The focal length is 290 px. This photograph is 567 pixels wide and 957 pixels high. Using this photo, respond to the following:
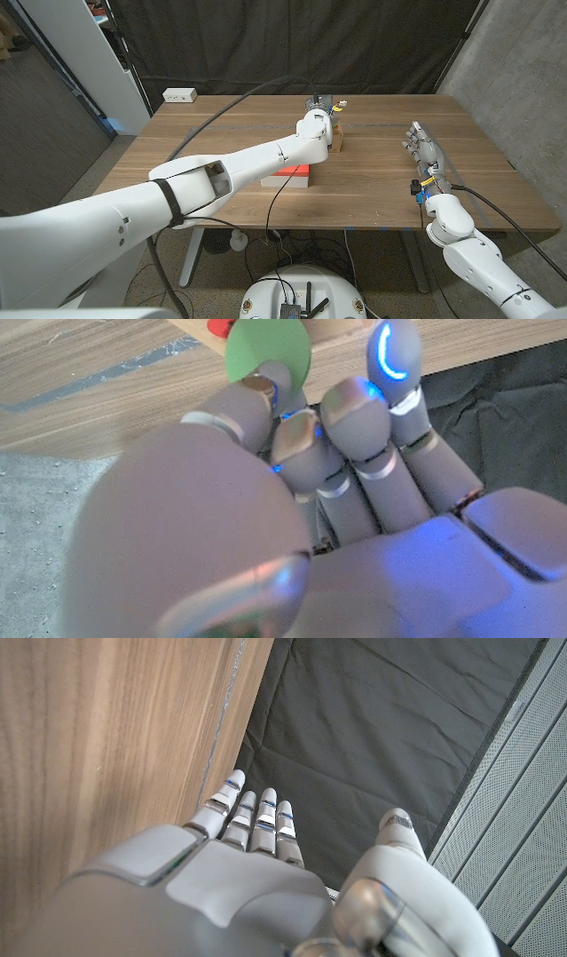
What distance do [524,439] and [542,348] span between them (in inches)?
5.23

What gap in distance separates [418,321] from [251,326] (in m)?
0.266

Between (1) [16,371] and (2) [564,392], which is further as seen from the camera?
(2) [564,392]

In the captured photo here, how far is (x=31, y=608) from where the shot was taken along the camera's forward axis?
2.082ft

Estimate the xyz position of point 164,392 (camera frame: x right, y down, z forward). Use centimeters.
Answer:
(-16.1, -11.1, 42.9)

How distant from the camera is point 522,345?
0.382 meters

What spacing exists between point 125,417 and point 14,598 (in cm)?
39.3

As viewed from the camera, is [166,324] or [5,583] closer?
[166,324]

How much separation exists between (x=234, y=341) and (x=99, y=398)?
0.375m

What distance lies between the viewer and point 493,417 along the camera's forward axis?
419mm

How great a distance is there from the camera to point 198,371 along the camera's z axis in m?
0.379

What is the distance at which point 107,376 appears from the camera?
374 millimetres

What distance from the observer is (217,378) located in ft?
1.310

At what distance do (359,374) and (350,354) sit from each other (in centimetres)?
6.4

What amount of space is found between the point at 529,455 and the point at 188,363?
0.506m

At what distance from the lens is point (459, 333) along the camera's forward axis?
33.5cm

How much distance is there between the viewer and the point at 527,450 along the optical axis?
0.401 metres

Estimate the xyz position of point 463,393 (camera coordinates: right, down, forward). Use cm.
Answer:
(29.8, -12.9, 43.6)

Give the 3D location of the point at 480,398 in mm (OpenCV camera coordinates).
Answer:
(322, -119, 426)

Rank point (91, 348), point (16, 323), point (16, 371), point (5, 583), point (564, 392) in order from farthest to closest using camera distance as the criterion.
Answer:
point (5, 583) → point (564, 392) → point (16, 371) → point (91, 348) → point (16, 323)

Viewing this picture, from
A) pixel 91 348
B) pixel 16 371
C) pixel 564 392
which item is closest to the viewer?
pixel 91 348

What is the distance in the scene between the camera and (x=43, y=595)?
2.144ft

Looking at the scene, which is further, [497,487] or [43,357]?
[497,487]
